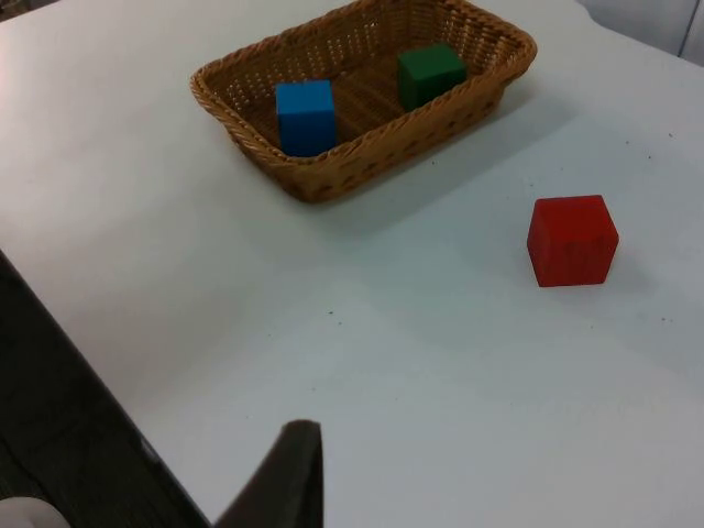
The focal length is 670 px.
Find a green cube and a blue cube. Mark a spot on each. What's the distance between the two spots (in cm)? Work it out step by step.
Green cube: at (429, 70), depth ≈ 61.5 cm
Blue cube: at (304, 103), depth ≈ 58.8 cm
Gap across the image ≈ 11.9 cm
Depth gap = 61.5 - 58.8 = 2.7 cm
Straight-line distance = √(gap across the image² + depth gap²) = √(11.9² + 2.7²) = 12.2 cm
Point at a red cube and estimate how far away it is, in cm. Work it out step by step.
Location: (573, 237)
Edges: (527, 243), (618, 238)
Span in pixels = √((618 - 527)² + (243 - 238)²) = 91 px
True span ≈ 7.0 cm
Distance = focal length × true span / span in pixels = 670 × 7.0 / 91 = 51.5 cm
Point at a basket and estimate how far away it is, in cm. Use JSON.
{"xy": [350, 46], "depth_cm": 70.4}
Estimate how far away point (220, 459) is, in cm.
43.0
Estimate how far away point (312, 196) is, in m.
0.579
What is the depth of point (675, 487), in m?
0.407
